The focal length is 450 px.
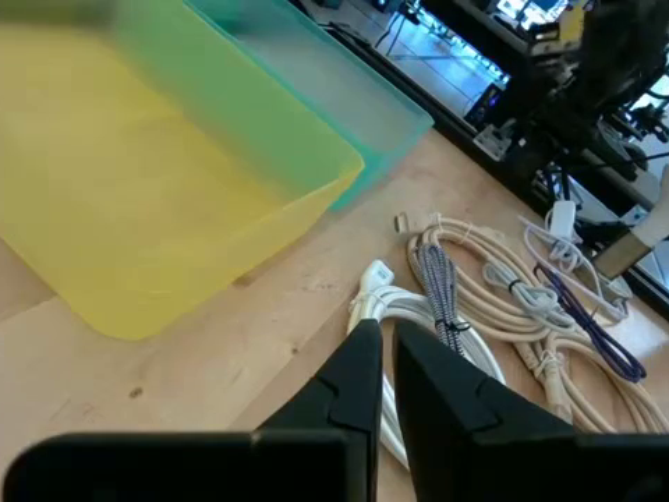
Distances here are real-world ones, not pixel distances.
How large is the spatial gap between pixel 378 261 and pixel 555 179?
17.68 inches

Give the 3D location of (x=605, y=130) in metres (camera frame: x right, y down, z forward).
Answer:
(0.346, -0.154, 0.566)

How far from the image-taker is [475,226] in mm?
442

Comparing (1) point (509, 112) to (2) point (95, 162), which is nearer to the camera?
(2) point (95, 162)

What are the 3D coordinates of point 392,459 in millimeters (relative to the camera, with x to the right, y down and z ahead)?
(28, 100, 215)

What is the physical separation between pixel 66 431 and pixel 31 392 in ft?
0.06

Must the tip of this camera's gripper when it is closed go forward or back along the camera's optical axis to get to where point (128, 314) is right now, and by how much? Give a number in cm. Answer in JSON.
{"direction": "forward", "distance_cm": 6.5}

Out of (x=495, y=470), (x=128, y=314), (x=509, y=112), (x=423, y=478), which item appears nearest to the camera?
(x=495, y=470)

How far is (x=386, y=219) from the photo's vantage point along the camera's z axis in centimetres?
37.7

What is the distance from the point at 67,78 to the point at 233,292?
0.18 m

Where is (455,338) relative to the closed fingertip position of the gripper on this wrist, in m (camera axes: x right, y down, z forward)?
(0.064, 0.035, 0.173)

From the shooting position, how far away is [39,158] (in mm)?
158

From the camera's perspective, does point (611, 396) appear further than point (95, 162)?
Yes

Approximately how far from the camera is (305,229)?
11.75 inches

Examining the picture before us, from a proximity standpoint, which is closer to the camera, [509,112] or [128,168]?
[128,168]

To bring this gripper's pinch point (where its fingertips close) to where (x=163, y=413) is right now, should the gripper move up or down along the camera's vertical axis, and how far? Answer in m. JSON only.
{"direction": "down", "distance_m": 0.043}

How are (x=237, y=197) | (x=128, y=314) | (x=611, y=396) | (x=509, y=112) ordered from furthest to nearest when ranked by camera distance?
(x=509, y=112)
(x=611, y=396)
(x=237, y=197)
(x=128, y=314)

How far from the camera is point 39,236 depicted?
0.17 meters

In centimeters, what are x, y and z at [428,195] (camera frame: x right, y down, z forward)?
(9.6, -5.6, 45.9)

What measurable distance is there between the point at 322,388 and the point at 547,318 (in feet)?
1.15

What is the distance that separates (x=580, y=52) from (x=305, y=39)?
30.1cm

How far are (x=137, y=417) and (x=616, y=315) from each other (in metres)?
0.50

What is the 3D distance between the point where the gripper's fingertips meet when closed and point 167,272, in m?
0.09

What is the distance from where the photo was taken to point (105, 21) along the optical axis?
0.34 m

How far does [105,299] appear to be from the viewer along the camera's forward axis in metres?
0.17

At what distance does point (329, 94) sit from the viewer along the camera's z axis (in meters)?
0.49

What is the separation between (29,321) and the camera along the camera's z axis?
17.4cm
